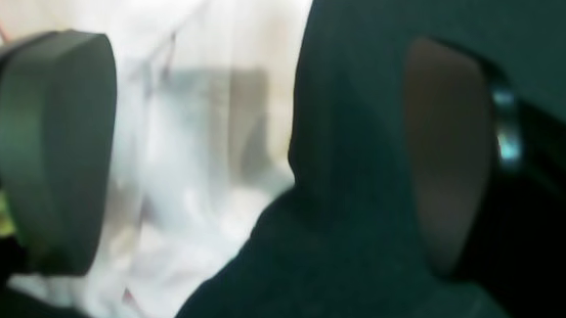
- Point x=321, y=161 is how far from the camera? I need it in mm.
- 196 mm.
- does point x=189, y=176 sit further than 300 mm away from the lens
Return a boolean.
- False
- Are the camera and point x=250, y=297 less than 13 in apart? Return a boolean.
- True
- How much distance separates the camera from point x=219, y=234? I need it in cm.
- 20.2 cm.
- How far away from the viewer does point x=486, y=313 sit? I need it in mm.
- 219 mm.
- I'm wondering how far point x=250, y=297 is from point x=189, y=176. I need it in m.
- 0.053 m.
